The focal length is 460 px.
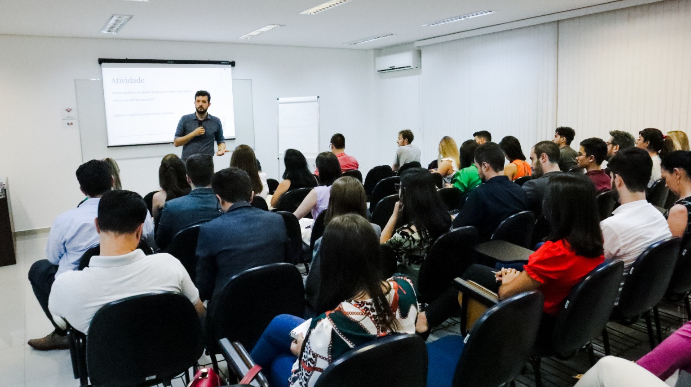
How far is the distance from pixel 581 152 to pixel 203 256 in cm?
412

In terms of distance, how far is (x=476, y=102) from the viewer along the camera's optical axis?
8.46 metres

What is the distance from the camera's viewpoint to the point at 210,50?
8.54 metres

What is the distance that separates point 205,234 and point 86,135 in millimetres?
6291

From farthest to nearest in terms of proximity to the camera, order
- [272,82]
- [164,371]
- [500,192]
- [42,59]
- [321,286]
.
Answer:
1. [272,82]
2. [42,59]
3. [500,192]
4. [164,371]
5. [321,286]

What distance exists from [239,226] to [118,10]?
4404 mm

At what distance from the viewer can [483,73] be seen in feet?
27.1

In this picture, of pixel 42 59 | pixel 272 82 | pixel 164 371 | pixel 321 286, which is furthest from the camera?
pixel 272 82

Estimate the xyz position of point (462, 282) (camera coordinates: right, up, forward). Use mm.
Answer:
(586, -446, 2333)

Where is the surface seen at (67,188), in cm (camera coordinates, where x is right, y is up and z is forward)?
(-446, 8, 745)

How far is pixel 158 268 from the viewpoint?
2046 mm

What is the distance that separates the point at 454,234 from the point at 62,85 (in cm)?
713

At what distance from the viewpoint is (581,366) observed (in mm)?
2811

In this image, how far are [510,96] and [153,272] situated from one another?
7.17 m

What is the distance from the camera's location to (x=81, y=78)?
7.43 m

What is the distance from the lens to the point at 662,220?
2.59 m

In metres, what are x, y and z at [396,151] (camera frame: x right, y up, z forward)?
(0.80, 0.65, 7.24)

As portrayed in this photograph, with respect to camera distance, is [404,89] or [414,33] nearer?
[414,33]

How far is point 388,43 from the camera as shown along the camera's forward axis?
9.58m

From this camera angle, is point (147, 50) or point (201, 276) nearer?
point (201, 276)

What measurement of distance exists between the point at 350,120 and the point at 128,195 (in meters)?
8.60

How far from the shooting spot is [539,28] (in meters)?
7.32
